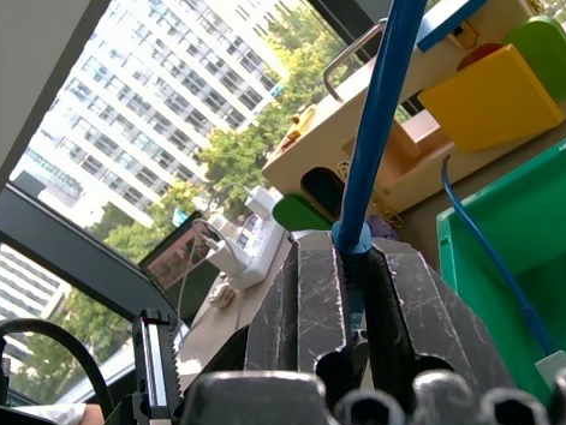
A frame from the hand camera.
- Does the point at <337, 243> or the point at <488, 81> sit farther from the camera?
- the point at <488, 81>
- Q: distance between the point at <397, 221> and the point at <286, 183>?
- about 14.4 centimetres
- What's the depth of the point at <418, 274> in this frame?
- about 8.0 centimetres
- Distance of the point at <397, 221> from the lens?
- about 57.3 centimetres
